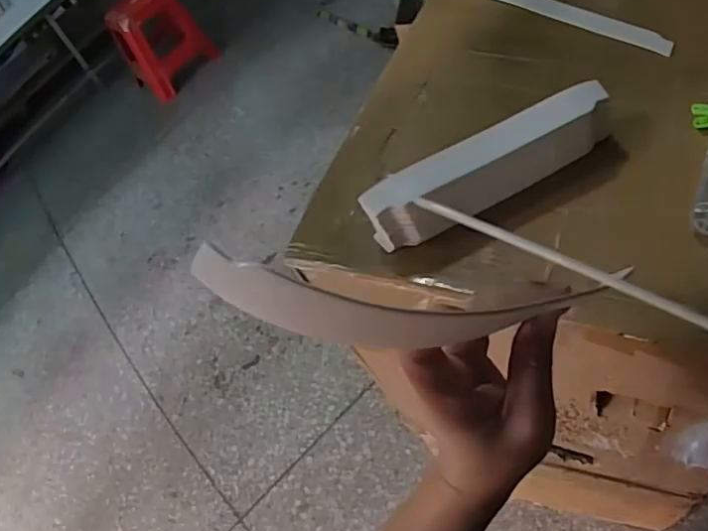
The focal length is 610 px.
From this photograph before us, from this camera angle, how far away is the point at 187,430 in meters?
1.647

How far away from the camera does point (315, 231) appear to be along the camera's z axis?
0.583 metres

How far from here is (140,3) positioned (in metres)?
2.254

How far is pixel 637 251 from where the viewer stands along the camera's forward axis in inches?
18.80

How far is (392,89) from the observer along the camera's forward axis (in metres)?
0.664

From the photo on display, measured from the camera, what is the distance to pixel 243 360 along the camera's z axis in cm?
170.3

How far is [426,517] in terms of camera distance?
1.092 feet

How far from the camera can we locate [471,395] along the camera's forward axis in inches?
11.82
